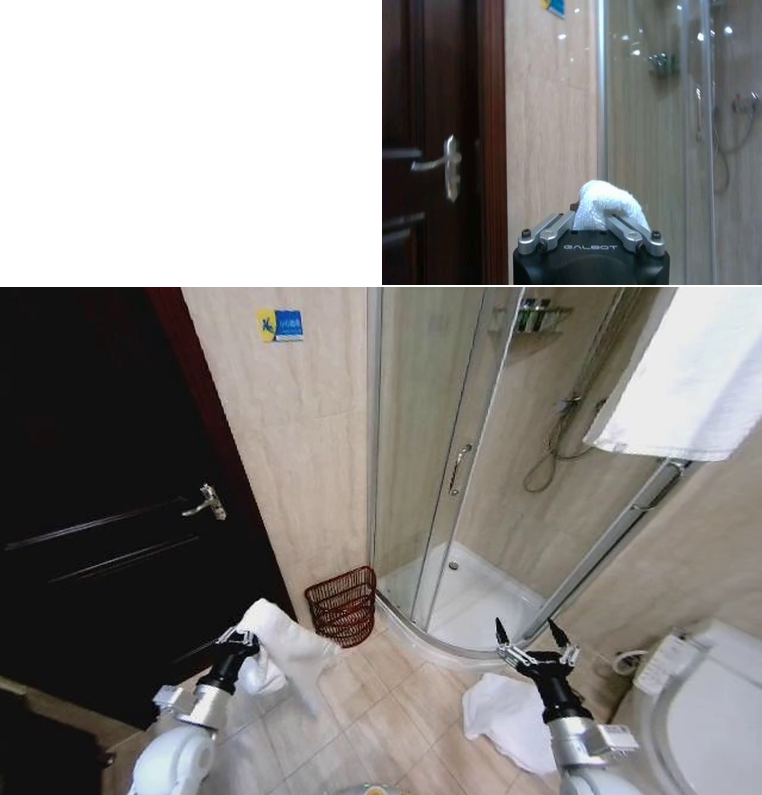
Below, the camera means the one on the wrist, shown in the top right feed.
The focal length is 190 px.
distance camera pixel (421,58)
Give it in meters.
0.550 m or so.

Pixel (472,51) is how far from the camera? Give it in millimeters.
Approximately 605 mm.

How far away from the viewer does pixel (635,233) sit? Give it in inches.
The depth is 4.9 in.

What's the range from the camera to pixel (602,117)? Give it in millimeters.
The depth is 967 mm.

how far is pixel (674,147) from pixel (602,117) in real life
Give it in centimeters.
34.6 cm or so.

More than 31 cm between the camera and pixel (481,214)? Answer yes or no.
yes

